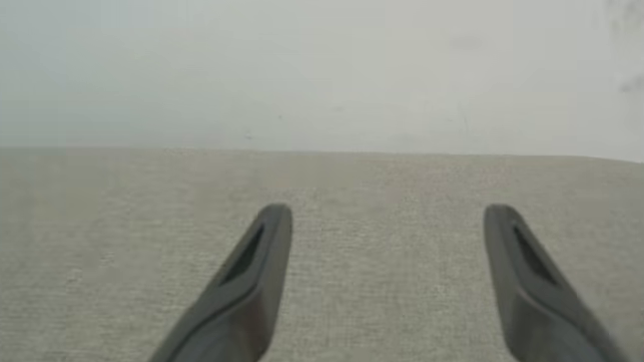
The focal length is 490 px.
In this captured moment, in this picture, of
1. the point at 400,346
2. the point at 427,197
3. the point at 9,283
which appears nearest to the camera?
the point at 400,346

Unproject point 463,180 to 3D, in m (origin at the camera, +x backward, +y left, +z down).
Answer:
(-0.397, -0.119, -0.002)

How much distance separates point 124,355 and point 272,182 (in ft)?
0.585

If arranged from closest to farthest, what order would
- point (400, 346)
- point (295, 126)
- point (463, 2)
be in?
1. point (400, 346)
2. point (463, 2)
3. point (295, 126)

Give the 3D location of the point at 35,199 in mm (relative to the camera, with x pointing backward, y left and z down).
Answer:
(-391, 214, 14)

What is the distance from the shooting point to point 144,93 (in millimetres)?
628

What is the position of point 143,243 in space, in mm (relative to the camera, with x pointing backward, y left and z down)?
(-332, 115, 41)

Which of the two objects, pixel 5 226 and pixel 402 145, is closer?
pixel 5 226

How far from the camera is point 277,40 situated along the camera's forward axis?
22.58 inches

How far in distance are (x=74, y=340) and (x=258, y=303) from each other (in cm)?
22.3

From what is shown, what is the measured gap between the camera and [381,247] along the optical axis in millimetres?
316

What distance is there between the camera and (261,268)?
0.087 m

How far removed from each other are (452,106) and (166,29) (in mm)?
347

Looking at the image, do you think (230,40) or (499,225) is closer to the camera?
(499,225)

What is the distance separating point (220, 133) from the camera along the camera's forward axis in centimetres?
64.3

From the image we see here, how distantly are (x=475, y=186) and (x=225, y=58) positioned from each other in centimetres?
34.9

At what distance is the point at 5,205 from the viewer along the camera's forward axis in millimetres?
385

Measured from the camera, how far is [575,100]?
0.558 meters

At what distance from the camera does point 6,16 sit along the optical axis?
60.1 cm

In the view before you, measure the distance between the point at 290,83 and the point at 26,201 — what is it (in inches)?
12.14

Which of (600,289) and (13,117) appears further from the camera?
(13,117)

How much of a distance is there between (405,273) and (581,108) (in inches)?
16.02

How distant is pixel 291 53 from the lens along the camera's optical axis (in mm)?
578
